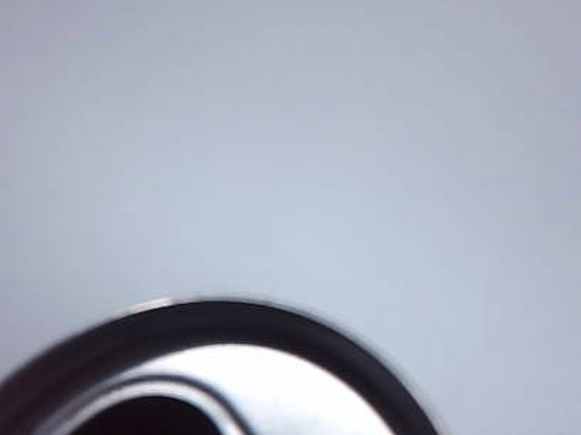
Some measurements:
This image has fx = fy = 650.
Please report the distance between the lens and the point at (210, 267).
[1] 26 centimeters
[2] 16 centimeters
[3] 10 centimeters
[1]
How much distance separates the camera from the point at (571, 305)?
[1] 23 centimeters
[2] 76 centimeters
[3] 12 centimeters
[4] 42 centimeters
[1]
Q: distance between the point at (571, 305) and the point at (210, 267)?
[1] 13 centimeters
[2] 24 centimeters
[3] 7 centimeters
[1]
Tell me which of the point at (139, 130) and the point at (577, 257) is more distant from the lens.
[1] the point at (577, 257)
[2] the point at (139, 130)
[2]
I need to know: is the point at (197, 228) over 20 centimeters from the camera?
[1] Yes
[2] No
[1]
